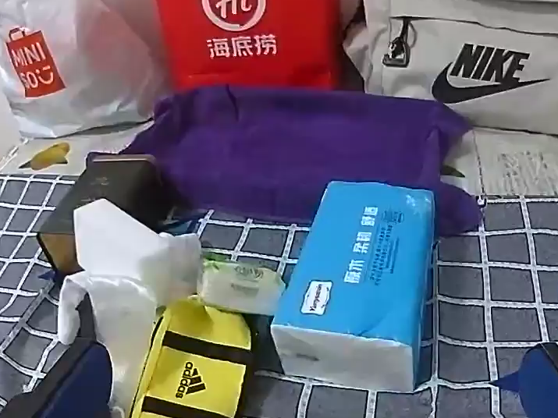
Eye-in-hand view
- Would moving the gripper leftward in the image take it from the grey Nike pouch toward the blue tissue pack?
A) no
B) yes
- B) yes
- If I flick the grey Nike pouch sideways toward whichever left-or-right border of the image is closest, does it go right or left?
A) left
B) right
- B) right
- Cutting away the image from the top down, is the grey Nike pouch gone before the blue tissue pack?
A) yes
B) no
- A) yes
